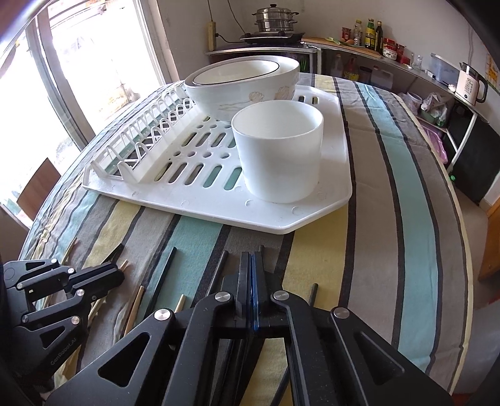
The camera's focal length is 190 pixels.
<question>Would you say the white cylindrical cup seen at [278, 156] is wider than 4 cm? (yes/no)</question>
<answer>Yes</answer>
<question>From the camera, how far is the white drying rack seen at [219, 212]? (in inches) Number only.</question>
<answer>6.0</answer>
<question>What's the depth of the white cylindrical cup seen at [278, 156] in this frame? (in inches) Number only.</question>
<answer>4.6</answer>
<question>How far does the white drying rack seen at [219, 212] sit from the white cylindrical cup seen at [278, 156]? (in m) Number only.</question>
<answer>0.066</answer>
